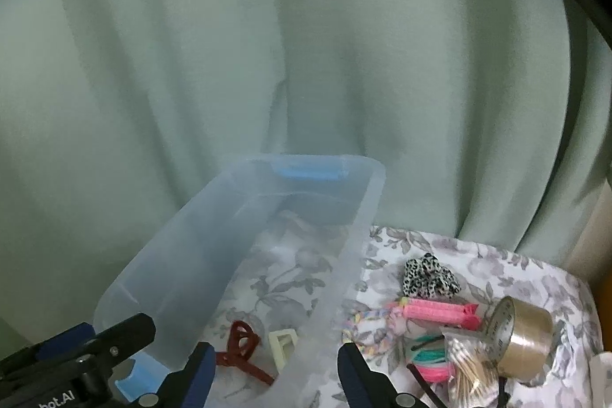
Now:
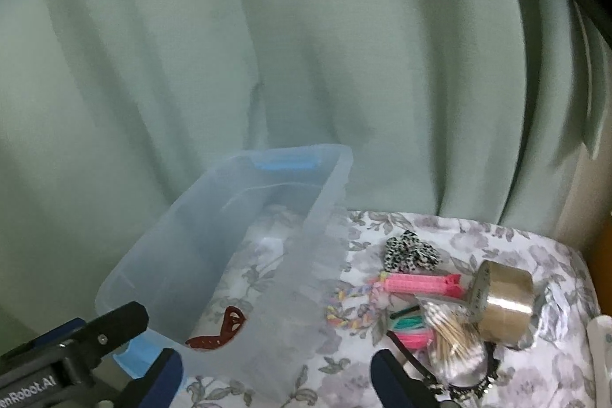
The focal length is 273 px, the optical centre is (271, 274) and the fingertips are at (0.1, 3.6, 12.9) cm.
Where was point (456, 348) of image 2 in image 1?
[476, 387]
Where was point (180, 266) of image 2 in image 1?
[186, 274]
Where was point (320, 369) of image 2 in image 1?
[334, 396]
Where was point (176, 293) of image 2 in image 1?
[181, 302]
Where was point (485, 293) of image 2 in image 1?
[503, 328]
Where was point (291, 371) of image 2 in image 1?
[304, 396]
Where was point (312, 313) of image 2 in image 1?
[327, 336]
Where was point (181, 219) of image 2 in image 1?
[190, 224]
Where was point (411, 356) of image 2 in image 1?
[428, 388]
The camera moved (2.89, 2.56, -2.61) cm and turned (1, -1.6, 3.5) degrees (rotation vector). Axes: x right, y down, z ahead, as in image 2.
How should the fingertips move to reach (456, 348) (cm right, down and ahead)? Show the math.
Same point in image 1: (476, 387)
Lens distortion: too large to triangulate
Depth ≈ 19.9 cm
Right of the camera ≈ 16.8 cm
Down from the camera ≈ 6.8 cm
Offset = (right, down, depth) - fingertips = (16.8, 6.8, 19.9) - (0.1, 3.6, 12.9) = (16.7, 3.2, 7.0) cm
If I closed now, would that point be between the fingertips? no
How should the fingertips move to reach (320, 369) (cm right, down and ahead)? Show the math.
Same point in image 1: (334, 396)
Lens distortion: too large to triangulate
Depth ≈ 29.8 cm
Right of the camera ≈ 5.6 cm
Down from the camera ≈ 11.0 cm
Offset = (right, down, depth) - fingertips = (5.6, 11.0, 29.8) - (0.1, 3.6, 12.9) = (5.5, 7.4, 16.9) cm
If I closed now, would that point be between the fingertips? no
